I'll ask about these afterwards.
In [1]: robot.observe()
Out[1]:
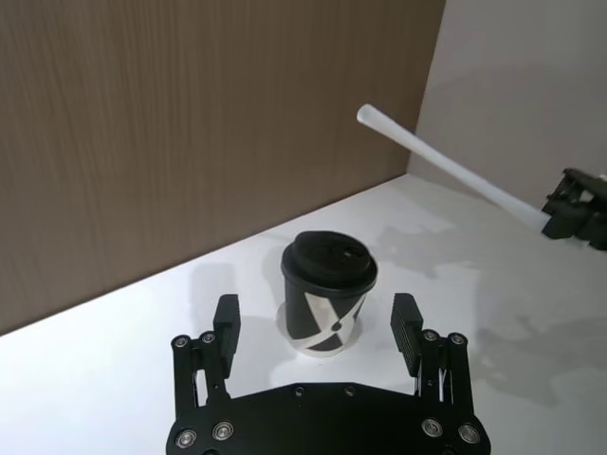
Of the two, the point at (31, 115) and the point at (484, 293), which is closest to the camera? The point at (31, 115)
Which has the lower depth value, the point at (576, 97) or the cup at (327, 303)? The cup at (327, 303)
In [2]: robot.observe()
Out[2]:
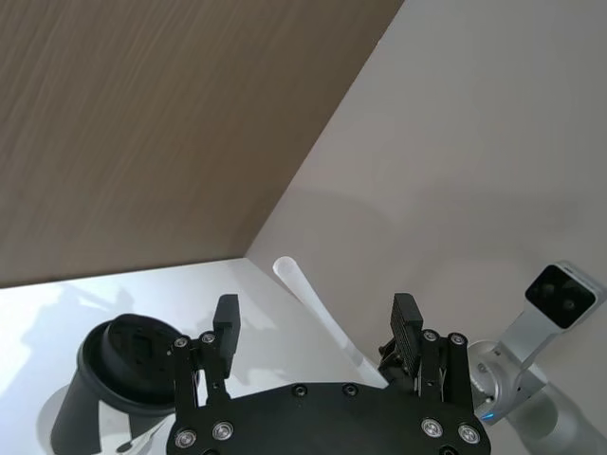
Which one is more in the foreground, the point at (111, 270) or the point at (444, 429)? The point at (444, 429)
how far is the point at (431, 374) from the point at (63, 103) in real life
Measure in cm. 35.7 cm
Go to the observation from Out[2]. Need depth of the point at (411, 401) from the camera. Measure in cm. 12.3 cm
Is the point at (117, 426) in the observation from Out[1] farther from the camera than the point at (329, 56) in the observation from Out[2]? No
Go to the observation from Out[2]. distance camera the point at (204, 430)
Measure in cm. 11.6 cm
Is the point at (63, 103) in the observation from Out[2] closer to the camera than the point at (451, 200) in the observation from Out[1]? Yes
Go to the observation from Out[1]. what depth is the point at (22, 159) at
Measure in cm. 30.4 cm
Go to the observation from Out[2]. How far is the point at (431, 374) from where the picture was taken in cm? 14.2 cm
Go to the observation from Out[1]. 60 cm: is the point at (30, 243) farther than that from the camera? No
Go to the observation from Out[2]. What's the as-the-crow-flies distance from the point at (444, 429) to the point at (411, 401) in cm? 1.3 cm
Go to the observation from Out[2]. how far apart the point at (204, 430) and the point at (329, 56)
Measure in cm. 63.1 cm
